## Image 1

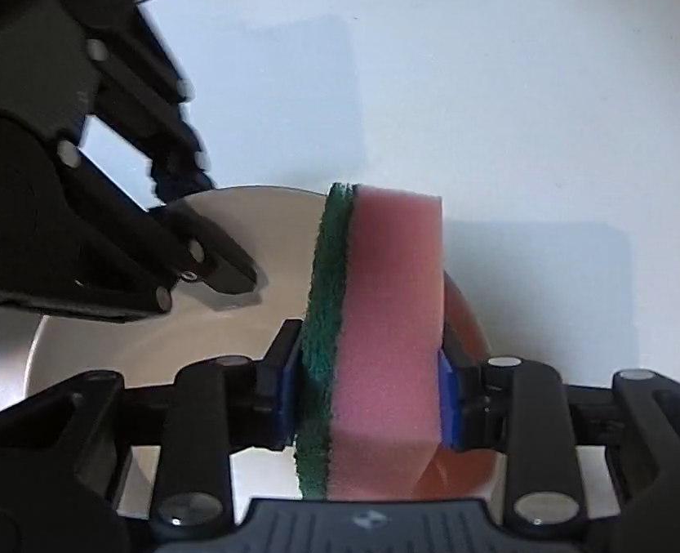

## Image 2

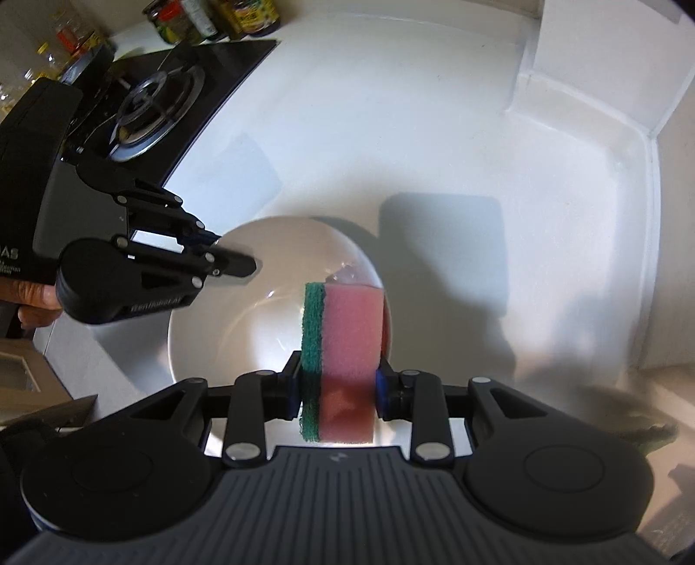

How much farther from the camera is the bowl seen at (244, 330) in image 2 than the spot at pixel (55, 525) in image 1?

16.7cm

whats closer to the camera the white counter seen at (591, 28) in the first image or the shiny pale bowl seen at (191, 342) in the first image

the shiny pale bowl

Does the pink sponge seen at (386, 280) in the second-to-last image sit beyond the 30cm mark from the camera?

no

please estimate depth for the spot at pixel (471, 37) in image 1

roughly 31.9cm

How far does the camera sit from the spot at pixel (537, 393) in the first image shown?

roughly 8.7cm

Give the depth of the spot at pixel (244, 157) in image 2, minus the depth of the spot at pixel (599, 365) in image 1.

6.9cm

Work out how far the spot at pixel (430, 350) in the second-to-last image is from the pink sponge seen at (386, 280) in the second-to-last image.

roughly 1.8cm

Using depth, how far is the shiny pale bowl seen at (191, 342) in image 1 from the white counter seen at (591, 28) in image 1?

roughly 28.5cm

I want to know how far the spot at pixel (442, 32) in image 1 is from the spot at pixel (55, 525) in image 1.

roughly 32.5cm

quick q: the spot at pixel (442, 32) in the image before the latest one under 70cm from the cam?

yes

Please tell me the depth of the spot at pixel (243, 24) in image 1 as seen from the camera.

roughly 32.5cm

